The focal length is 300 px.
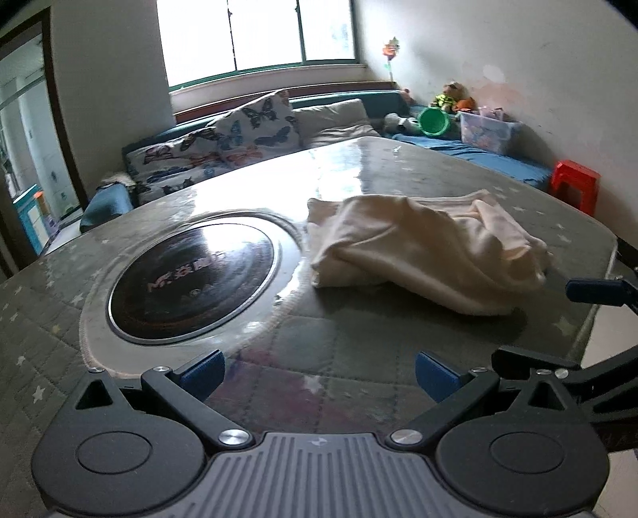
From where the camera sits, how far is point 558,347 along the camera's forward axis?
0.20 m

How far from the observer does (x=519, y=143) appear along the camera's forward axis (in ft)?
5.36

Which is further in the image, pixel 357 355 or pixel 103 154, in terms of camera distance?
pixel 103 154

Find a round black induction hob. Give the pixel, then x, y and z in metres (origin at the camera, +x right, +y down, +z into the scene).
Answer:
(191, 283), at (-0.150, 0.002, 0.322)

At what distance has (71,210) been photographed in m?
3.01

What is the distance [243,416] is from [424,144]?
2.08 meters

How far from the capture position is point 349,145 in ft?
2.33

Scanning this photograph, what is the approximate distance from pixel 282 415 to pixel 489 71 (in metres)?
2.50

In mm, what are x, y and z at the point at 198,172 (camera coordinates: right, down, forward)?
(-733, -655, 1581)

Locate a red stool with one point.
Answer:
(574, 183)

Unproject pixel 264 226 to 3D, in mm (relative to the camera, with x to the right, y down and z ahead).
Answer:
(-80, -77, 409)

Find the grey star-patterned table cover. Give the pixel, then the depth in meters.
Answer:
(319, 339), 0.242 meters

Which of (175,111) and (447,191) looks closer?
(447,191)

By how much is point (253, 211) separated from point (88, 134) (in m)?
1.91

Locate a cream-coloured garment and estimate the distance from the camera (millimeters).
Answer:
[423,251], 267 millimeters

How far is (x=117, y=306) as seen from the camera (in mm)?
302

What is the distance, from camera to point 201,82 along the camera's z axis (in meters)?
2.10

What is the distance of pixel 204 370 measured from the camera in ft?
0.37

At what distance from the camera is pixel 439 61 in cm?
185.7

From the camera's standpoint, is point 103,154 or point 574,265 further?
point 103,154

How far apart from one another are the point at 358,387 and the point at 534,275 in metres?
0.18
